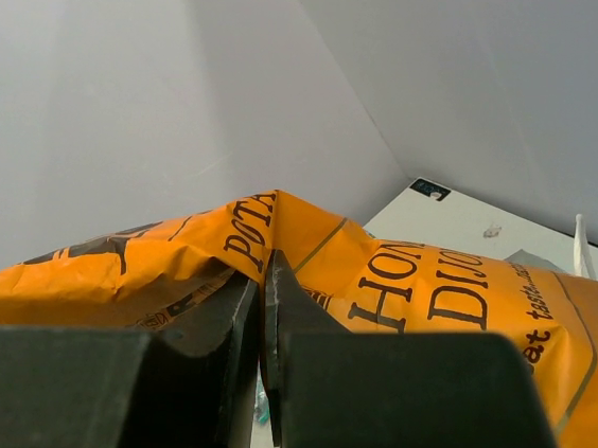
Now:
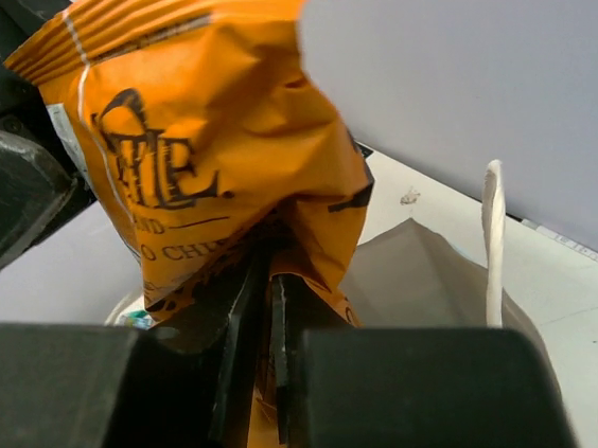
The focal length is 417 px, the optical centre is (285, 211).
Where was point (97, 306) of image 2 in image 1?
hidden
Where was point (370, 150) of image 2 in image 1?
[448, 190]
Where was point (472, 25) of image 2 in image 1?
[544, 90]
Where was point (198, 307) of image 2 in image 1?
on the gripper
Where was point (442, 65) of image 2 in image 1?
[518, 119]
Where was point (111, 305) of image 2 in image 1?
hidden
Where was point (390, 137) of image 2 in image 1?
[467, 177]
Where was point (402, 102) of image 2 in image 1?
[479, 148]
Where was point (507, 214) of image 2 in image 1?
[588, 242]
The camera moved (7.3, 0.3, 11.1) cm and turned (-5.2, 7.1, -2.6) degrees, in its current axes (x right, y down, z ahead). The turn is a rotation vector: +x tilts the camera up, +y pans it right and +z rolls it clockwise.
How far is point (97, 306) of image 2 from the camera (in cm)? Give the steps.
Same point in image 1: hidden, so can't triangulate
Estimated depth: about 84.7 cm
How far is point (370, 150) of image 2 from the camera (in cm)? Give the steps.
Same point in image 1: (448, 190)
Lens distortion: small
Without the rotation = (448, 190) rotated by (5.2, -7.1, 2.6) degrees = (393, 159)
Shift in x = 393 - 370 = 23 px
Pixels from centre = 393 - 285 = 108 px
Depth = (focal length * move right - pixels from centre * move ahead) / shift = (417 * 7.3 - 108 * 11.1) / 23 = (3044.1 - 1198.8) / 23 = 1845.3 / 23 = 80.2 cm
